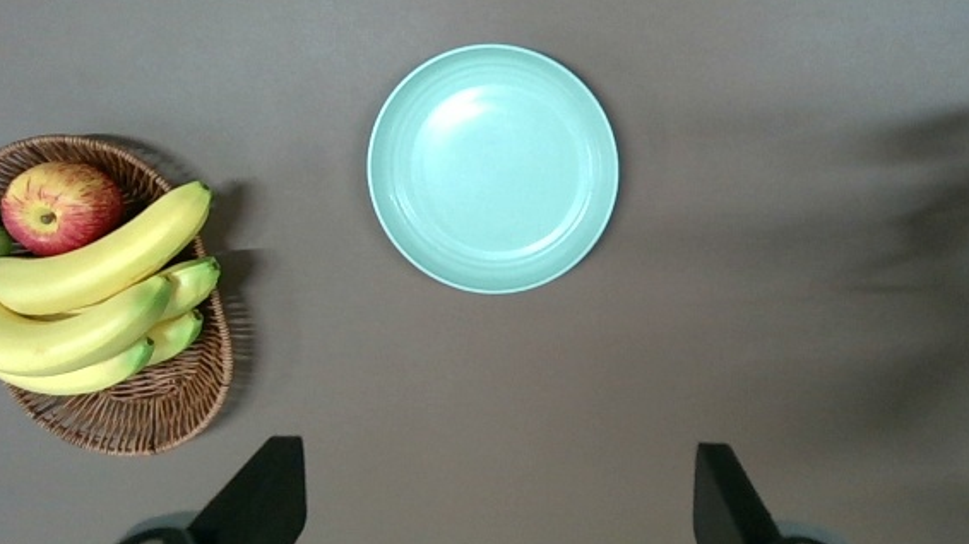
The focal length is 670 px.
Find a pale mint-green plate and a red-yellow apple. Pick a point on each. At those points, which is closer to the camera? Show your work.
Pale mint-green plate: pixel (493, 149), depth ~ 54.1 cm
Red-yellow apple: pixel (60, 206), depth ~ 48.7 cm
Depths: 48.7 < 54.1
Answer: red-yellow apple
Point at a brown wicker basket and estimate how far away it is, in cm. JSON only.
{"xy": [163, 406], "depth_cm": 59.1}
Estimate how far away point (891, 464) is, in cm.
60.4
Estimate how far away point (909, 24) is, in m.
0.52
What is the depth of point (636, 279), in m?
0.57
